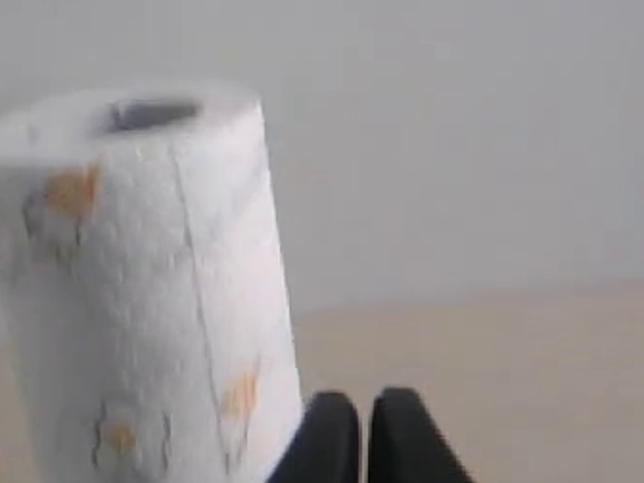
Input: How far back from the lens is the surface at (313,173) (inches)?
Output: 27.0 in
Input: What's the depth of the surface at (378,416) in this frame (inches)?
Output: 4.3 in
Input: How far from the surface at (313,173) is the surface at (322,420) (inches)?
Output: 22.9 in
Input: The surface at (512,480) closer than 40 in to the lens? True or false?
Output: True
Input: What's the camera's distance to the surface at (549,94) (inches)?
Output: 25.8 in
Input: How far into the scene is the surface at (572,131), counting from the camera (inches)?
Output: 26.2 in
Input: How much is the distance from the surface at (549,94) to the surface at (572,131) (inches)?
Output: 1.3 in
